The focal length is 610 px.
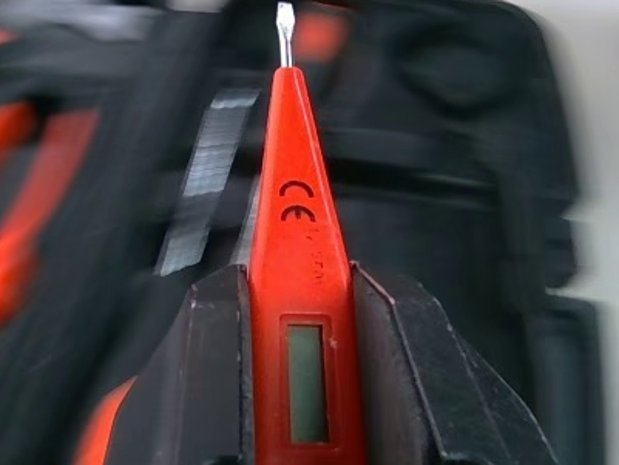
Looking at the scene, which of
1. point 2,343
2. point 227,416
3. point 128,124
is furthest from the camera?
point 128,124

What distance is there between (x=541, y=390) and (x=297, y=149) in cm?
9.2

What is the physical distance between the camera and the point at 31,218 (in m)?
0.17

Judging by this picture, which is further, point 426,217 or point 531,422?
point 426,217

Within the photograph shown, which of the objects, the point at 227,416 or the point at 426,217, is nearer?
the point at 227,416

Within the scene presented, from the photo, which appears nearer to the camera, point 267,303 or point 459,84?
point 267,303

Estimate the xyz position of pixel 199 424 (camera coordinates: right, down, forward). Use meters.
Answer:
(-0.011, 0.019, 0.059)

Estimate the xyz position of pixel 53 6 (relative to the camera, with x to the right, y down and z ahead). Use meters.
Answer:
(-0.101, -0.089, 0.233)

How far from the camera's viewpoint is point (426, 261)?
0.19 metres

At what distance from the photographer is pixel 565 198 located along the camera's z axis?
7.39 inches

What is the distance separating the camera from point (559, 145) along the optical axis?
0.659 feet

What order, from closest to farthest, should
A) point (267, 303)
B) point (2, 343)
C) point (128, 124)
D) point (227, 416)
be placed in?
point (227, 416)
point (267, 303)
point (2, 343)
point (128, 124)

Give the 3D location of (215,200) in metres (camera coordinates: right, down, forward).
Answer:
(-0.029, -0.010, 0.185)

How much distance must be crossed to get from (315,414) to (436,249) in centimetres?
11.8

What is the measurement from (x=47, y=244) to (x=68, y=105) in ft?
0.19

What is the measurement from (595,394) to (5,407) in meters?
0.14

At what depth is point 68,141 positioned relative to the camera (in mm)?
189

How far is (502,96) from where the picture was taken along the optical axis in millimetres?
220

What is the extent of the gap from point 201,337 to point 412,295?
0.03m

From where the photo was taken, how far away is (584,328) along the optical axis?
0.16m

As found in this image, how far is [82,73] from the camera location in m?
0.21

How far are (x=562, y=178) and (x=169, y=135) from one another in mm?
123

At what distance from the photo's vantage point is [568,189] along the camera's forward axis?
189 mm
